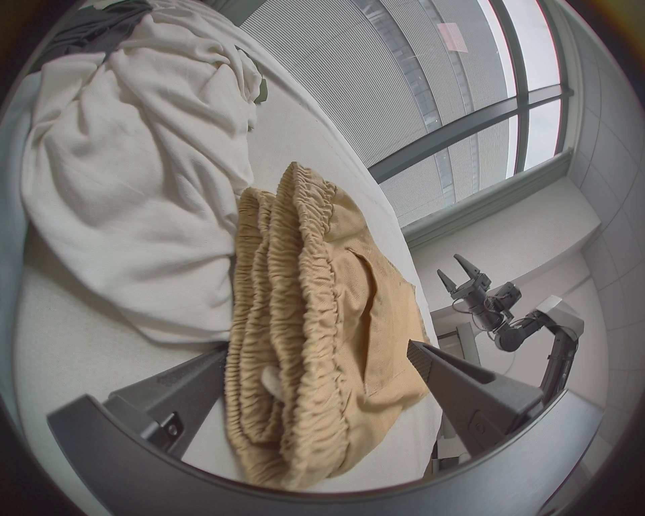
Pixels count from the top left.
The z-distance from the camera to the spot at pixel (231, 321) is 7 cm.
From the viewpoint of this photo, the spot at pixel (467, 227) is 161 cm away.
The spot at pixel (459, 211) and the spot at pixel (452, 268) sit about 61 cm from each other.
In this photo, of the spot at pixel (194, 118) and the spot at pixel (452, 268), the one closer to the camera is the spot at pixel (194, 118).
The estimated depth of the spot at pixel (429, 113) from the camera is 90 cm.
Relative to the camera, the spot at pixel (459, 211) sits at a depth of 142 cm.
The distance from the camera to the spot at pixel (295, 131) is 24 cm.
